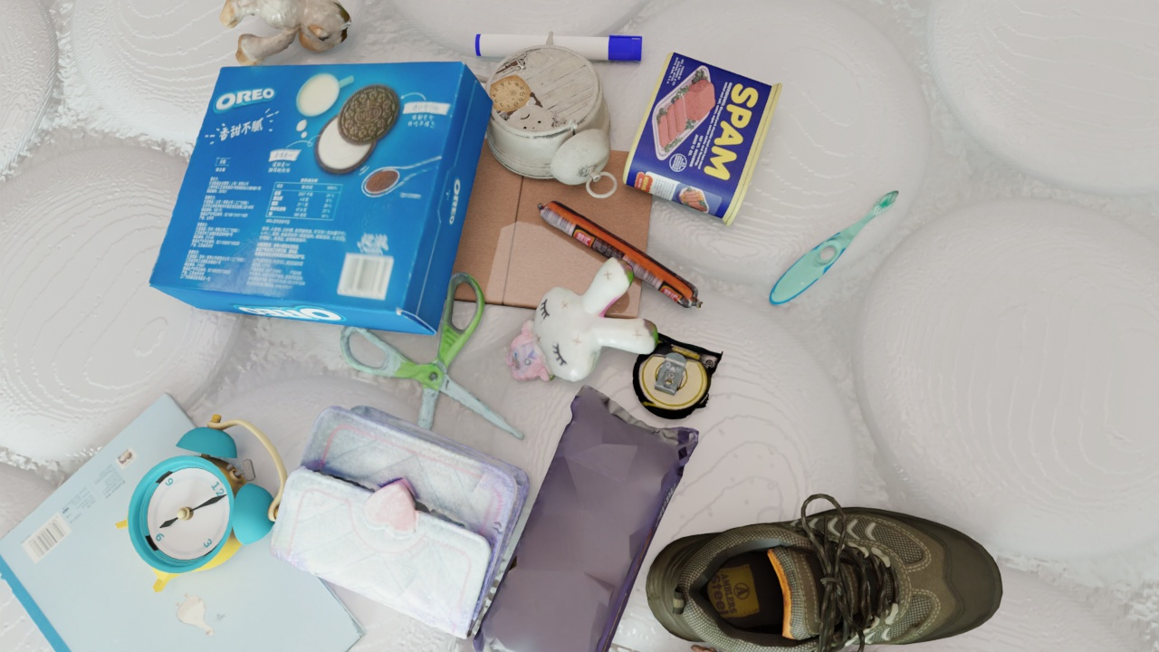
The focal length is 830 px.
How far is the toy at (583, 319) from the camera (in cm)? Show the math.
Edges: (515, 379), (648, 320)
True size across the view ~ 11.0 cm
Size in pixels = sqrt((648 - 515)**2 + (379 - 320)**2) = 145 px
Distance = focal length * true size / size in pixels = 830 * 11.0 / 145 = 63.0 cm
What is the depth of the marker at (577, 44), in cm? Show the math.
Edges: (474, 47), (641, 49)
True size across the view ~ 14.3 cm
Size in pixels = sqrt((641 - 474)**2 + (49 - 47)**2) = 167 px
Distance = focal length * true size / size in pixels = 830 * 14.3 / 167 = 71.1 cm
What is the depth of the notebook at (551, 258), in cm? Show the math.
Edges: (458, 245), (641, 289)
True size across the view ~ 15.3 cm
Size in pixels = sqrt((641 - 458)**2 + (289 - 245)**2) = 188 px
Distance = focal length * true size / size in pixels = 830 * 15.3 / 188 = 67.5 cm
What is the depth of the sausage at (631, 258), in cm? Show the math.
Edges: (538, 204), (701, 304)
True size across the view ~ 14.9 cm
Size in pixels = sqrt((701 - 538)**2 + (304 - 204)**2) = 191 px
Distance = focal length * true size / size in pixels = 830 * 14.9 / 191 = 64.7 cm
